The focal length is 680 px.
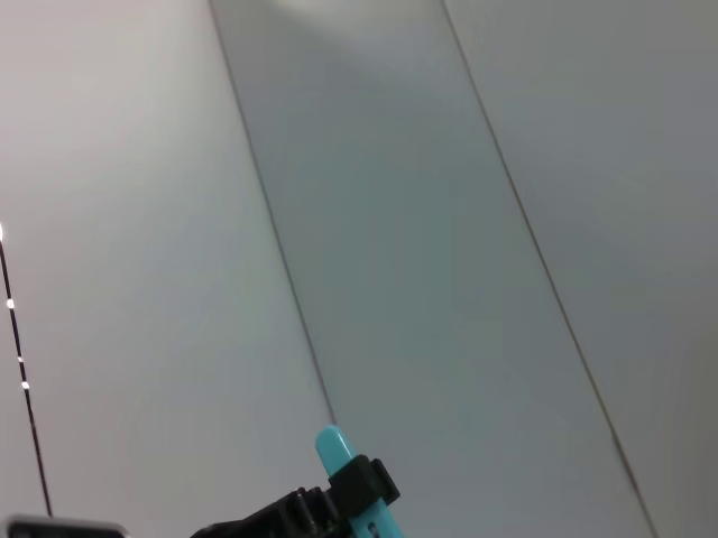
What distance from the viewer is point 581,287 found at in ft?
1.946

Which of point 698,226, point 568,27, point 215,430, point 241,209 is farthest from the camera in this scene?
point 241,209

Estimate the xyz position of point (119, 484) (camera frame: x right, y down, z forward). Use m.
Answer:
(-0.279, 0.242, 0.774)

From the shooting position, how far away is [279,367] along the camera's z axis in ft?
2.985

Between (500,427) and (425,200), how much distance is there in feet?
0.818

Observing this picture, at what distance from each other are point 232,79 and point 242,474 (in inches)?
23.01

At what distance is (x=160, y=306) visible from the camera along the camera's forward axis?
868mm

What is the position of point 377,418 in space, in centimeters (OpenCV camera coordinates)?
(1.3, 18.2, 83.5)

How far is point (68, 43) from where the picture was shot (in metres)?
0.961

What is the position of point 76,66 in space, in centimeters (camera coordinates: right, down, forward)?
(-40.2, -28.4, 95.2)

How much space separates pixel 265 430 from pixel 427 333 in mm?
268

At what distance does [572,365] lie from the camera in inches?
23.91

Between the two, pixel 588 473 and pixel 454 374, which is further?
pixel 454 374

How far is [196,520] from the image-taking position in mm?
797

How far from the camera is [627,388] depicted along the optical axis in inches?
22.38

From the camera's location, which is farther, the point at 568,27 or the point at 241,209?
the point at 241,209

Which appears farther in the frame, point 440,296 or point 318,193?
point 318,193

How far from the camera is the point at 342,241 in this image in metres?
0.858

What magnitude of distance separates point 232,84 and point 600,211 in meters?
0.667

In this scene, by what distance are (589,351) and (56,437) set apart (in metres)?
0.576

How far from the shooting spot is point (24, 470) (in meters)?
0.736

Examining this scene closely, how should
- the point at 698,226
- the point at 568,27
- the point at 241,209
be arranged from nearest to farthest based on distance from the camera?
the point at 698,226, the point at 568,27, the point at 241,209

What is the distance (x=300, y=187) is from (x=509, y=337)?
0.395 metres
